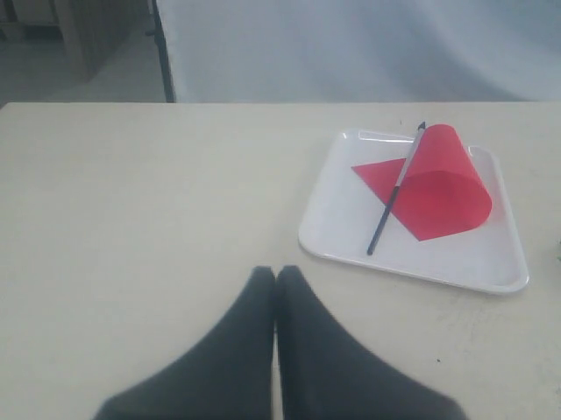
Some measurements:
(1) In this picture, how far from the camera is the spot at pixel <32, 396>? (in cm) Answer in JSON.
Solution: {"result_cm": 28.3}
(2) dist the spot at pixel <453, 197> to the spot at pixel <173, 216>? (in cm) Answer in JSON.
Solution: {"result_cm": 28.1}
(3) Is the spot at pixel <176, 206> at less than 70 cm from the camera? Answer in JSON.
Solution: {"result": true}
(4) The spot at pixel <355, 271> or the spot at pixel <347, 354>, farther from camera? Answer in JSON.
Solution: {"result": "spot at pixel <355, 271>"}
